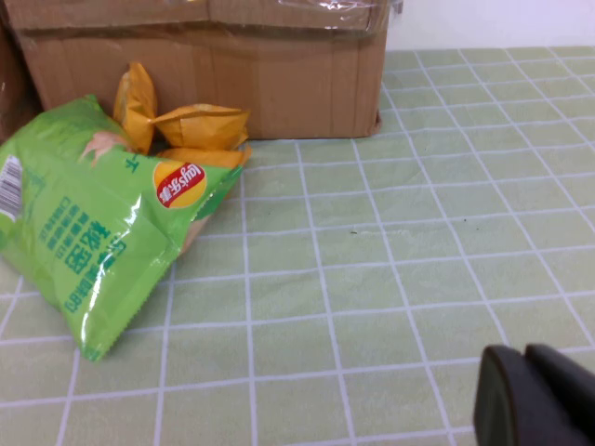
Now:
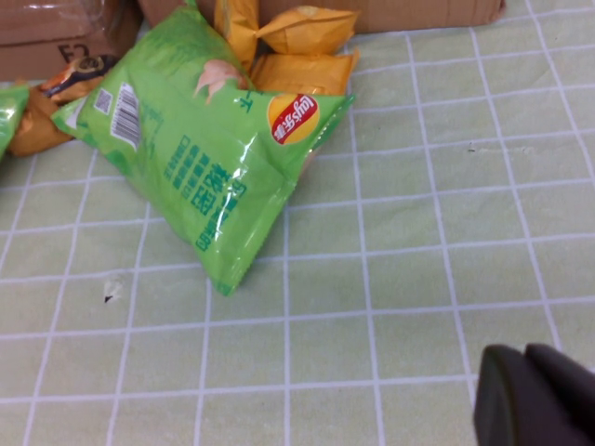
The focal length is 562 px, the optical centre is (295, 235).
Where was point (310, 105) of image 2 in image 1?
[198, 172]
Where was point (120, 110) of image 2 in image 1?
[3, 182]
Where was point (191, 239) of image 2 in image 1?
[61, 301]
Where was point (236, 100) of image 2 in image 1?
[122, 161]
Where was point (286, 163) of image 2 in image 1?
[171, 228]
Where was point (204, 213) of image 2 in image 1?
[77, 272]
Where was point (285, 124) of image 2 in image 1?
[171, 187]
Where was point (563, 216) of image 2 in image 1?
[439, 287]
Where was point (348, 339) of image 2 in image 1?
[227, 407]
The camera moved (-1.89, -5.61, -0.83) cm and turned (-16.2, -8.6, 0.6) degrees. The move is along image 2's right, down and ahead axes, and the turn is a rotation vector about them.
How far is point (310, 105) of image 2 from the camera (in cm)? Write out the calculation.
In image 1: (198, 172)
Lens distortion: small
Corrected for the turn = (198, 172) rotated by (16.2, 8.6, -0.6) degrees = (278, 4)
Shift in y = 4 − 105 = -101 px
Pixels from centre = 4 − 235 = -231 px
Depth = (focal length × move down − pixels from centre × move ahead) / shift = (562 × (-5.61) − (-231) × (-0.83)) / (-101) = (-3152.82 − 191.73) / (-101) = -3344.55 / (-101) = 33.1 cm
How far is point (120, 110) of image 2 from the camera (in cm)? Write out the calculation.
In image 1: (3, 182)
Lens distortion: small
Corrected for the turn = (3, 182) rotated by (16.2, 8.6, -0.6) degrees = (87, 24)
Shift in y = 24 − 110 = -86 px
Pixels from centre = 24 − 235 = -211 px
Depth = (focal length × move down − pixels from centre × move ahead) / shift = (562 × (-5.61) − (-211) × (-0.83)) / (-86) = (-3152.82 − 175.13) / (-86) = -3327.95 / (-86) = 38.7 cm
